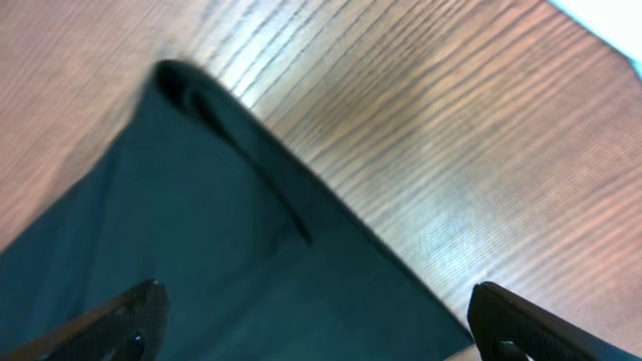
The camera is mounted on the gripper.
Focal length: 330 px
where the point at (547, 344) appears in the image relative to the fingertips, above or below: Below.
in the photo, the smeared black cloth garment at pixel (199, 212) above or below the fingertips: Above.
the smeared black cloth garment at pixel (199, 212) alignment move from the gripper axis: Left: 3.6 in, then down: 2.2 in.
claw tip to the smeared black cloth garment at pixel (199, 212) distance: 7.1 in.
